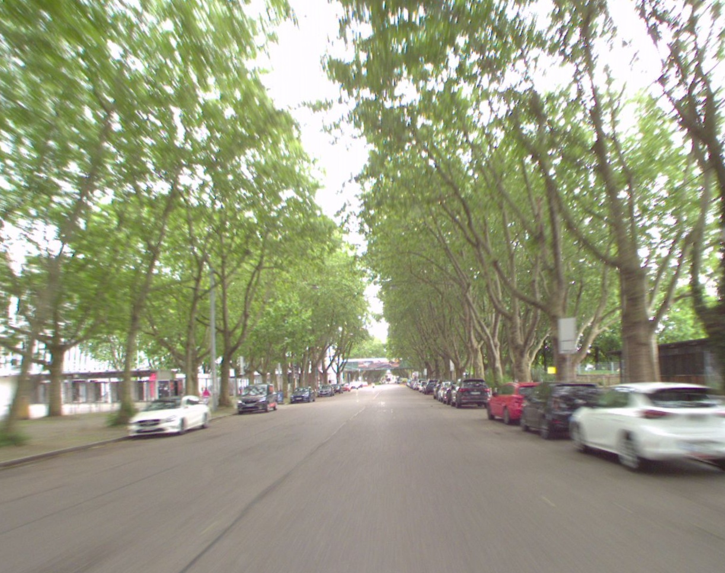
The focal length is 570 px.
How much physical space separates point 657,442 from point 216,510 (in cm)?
661

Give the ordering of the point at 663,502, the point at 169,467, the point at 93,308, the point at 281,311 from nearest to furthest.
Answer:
the point at 663,502
the point at 169,467
the point at 93,308
the point at 281,311

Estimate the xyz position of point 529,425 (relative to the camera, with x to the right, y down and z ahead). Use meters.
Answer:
(4.87, 3.98, 16.03)

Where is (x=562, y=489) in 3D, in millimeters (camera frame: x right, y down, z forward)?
(2723, 2704, 7362)

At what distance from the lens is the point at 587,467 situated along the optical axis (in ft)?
30.3

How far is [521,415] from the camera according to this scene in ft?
55.4

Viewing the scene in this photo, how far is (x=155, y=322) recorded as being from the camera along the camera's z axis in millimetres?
51539

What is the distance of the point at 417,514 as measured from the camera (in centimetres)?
614

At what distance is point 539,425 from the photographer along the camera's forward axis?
1469 centimetres

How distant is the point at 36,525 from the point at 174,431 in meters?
13.9

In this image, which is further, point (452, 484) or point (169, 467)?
point (169, 467)

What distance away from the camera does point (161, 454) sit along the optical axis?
46.4 feet

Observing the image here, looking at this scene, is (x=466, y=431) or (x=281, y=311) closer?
(x=466, y=431)

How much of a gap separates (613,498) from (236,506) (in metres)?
4.71

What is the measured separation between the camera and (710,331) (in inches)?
946

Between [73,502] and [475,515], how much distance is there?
575 cm

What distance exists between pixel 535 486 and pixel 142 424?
16.0 metres

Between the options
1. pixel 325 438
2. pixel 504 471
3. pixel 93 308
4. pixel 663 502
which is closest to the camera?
pixel 663 502

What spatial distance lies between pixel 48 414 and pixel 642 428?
30974 mm

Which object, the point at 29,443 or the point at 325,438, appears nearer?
the point at 325,438

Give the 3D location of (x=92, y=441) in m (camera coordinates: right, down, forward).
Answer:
(-8.60, 4.93, 18.18)

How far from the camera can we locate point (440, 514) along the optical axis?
6.11 m

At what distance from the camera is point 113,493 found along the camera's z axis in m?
8.56
